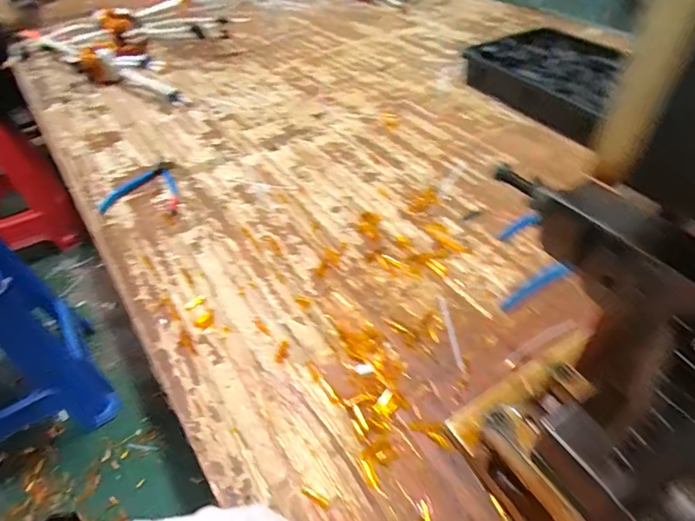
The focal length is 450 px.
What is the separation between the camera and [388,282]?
546 millimetres

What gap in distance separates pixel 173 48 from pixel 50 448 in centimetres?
103.4

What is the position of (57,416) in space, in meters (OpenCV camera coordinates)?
(-0.747, 0.401, 1.161)

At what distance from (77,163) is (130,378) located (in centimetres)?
72.8

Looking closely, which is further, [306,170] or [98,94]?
[98,94]

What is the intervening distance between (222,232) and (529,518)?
1.566ft

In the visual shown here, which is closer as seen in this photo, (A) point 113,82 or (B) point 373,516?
(B) point 373,516

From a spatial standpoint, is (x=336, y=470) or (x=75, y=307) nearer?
(x=336, y=470)

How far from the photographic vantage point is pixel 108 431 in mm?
1178

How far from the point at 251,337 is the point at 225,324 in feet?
0.12

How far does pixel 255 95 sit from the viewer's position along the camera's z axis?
906mm

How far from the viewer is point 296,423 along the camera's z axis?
1.385 feet

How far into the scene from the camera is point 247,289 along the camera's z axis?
21.42 inches

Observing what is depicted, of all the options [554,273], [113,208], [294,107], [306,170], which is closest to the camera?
[554,273]

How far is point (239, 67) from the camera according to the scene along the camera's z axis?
1.01 m

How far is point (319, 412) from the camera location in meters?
0.43

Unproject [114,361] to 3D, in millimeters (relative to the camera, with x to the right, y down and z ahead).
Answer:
(-685, 297, 1327)

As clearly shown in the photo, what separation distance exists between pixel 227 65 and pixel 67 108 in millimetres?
342

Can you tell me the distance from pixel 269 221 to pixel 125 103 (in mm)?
484

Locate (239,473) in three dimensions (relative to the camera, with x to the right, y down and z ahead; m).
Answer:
(-0.094, 0.184, 0.390)

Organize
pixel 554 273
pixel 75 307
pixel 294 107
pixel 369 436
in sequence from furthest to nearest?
pixel 75 307 > pixel 294 107 > pixel 369 436 > pixel 554 273

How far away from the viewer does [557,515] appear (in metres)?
0.29

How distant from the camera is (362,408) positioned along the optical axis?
0.43 meters
